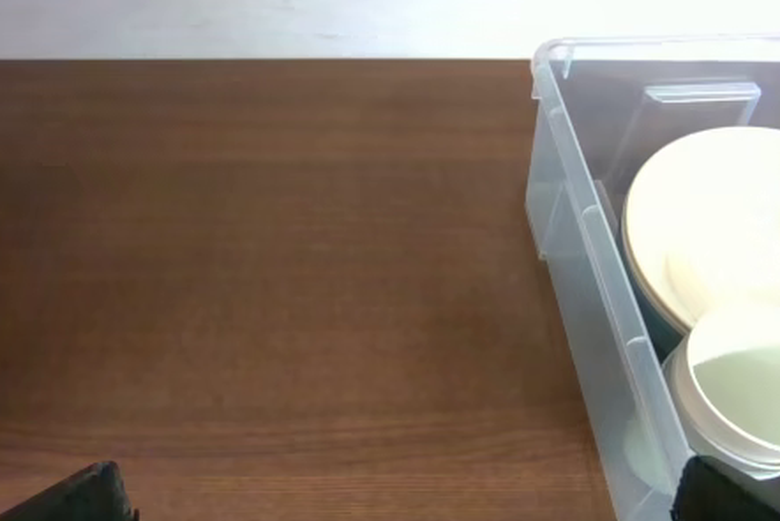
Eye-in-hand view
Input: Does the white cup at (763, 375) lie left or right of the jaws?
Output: right
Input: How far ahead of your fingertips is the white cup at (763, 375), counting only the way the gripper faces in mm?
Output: about 158 millimetres
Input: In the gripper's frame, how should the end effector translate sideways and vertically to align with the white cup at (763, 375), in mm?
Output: right 170 millimetres / down 87 millimetres
